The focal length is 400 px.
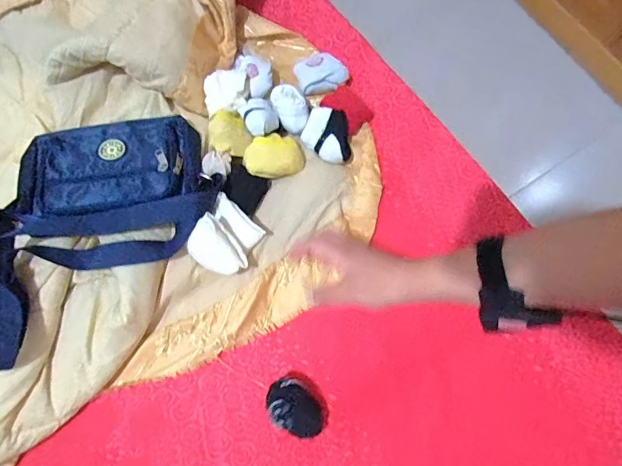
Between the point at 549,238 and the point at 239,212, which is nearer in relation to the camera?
the point at 549,238

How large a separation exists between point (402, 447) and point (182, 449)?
0.898 ft

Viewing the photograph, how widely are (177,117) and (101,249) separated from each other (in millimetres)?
200

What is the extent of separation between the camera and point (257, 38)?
0.65m

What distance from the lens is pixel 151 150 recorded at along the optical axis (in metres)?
0.52

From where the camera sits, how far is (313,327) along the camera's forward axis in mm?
539

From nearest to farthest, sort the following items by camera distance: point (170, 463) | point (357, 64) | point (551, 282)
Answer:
point (551, 282) < point (170, 463) < point (357, 64)

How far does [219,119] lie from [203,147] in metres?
0.04

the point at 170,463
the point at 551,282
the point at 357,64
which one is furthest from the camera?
the point at 357,64

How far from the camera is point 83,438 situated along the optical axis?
0.51 meters

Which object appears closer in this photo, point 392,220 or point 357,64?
point 392,220

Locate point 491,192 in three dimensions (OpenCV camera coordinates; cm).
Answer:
(25.7, -5.8, 57.5)

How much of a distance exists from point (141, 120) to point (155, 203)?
0.14 metres

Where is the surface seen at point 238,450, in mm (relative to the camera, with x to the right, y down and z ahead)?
(-90, 269, 499)

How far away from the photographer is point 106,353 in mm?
492

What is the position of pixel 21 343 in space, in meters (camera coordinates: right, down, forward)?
(-0.324, 0.124, 0.452)

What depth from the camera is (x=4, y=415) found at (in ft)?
1.51

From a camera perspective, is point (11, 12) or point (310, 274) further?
point (11, 12)

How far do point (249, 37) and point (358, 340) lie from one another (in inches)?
19.61

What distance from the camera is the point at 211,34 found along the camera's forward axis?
59.9cm

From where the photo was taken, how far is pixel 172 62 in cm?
54.8

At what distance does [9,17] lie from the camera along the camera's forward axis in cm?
66.6

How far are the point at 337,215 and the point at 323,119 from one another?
13.7 centimetres
